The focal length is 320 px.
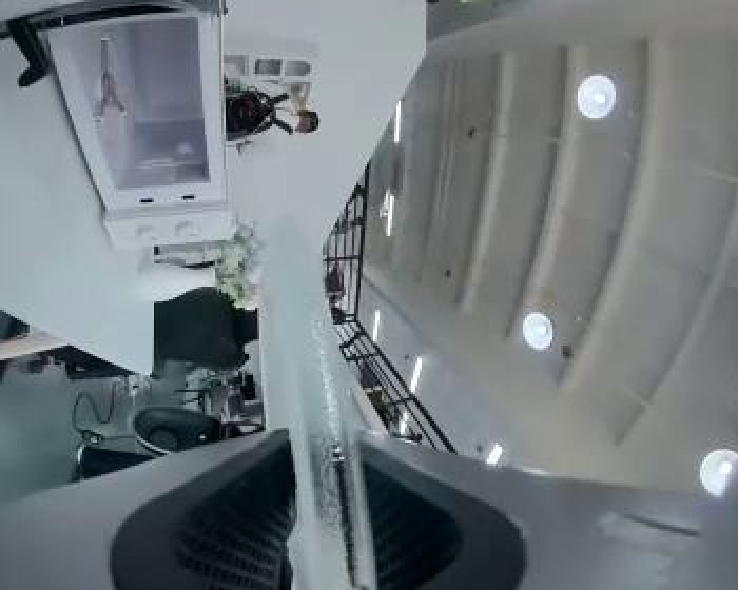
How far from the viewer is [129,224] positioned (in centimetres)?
46.4

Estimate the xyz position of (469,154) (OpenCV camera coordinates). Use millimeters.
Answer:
(1963, -2640, 5767)

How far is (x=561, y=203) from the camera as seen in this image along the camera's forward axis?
15.124ft

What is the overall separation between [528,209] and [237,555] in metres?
5.93

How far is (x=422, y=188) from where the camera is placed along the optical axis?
659.8cm

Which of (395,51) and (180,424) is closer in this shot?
(180,424)

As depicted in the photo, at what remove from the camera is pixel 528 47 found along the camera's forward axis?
4117mm

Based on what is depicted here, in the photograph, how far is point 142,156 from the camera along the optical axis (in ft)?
1.37

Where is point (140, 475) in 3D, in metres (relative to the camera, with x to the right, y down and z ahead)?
(-0.060, 0.050, 0.066)

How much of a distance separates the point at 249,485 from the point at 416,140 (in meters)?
7.01

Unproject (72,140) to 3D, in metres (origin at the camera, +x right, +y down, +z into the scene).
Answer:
(-0.448, -0.243, 0.331)

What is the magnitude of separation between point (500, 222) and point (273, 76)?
14.983ft

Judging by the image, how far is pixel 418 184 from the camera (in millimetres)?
6597

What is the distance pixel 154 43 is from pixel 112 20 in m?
0.07

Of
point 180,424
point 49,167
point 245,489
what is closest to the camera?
point 245,489

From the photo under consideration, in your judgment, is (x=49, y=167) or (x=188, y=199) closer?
(x=49, y=167)

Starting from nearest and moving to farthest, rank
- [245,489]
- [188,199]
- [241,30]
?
[245,489], [188,199], [241,30]

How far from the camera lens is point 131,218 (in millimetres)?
461

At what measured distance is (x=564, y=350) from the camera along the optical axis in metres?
4.96

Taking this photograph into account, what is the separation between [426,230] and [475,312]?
80.94 inches

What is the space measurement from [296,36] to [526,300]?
526.5 centimetres

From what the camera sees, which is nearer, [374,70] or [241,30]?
[241,30]

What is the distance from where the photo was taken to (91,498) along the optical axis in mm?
52
